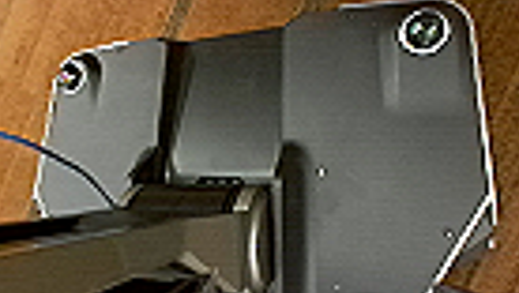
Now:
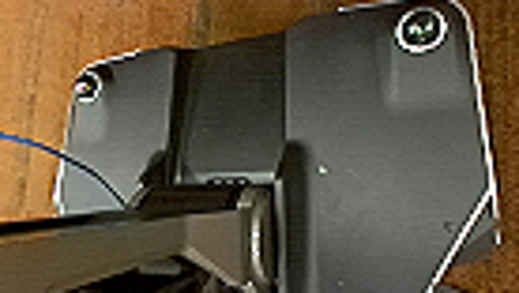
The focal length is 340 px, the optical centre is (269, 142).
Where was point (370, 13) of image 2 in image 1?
on the gripper
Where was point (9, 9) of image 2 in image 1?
out of view
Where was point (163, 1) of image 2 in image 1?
out of view
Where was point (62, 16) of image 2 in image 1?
out of view
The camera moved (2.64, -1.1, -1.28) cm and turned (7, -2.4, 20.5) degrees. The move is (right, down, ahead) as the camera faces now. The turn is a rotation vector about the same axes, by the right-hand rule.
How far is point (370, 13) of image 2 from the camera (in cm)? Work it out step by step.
Same point in image 1: it moves with the camera, so can't triangulate
Depth ≈ 43.6 cm
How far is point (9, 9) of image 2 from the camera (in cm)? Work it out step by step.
Same point in image 1: out of view, so can't triangulate
Depth ≈ 115.6 cm
